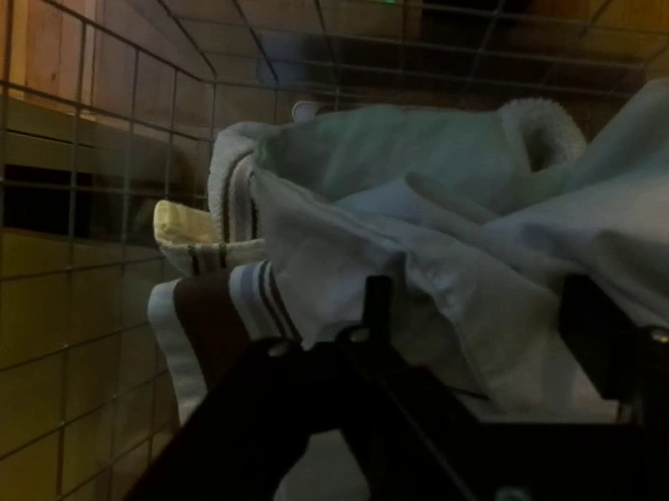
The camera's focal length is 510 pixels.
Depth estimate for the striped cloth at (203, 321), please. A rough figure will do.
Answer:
About 26 cm
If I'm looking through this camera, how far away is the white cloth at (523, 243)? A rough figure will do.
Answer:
About 15 cm
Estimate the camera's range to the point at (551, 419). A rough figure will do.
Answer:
About 15 cm
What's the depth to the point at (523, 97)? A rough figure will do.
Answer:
About 26 cm
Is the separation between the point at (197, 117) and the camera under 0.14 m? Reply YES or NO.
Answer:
NO
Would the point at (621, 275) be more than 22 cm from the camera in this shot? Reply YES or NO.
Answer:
NO
